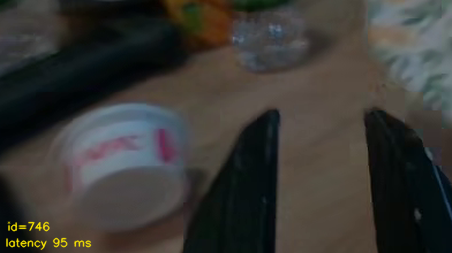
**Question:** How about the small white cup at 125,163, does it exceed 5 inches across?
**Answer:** No.

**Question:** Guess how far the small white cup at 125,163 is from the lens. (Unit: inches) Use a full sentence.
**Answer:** By my estimate, the small white cup at 125,163 is 8.7 inches from the camera.

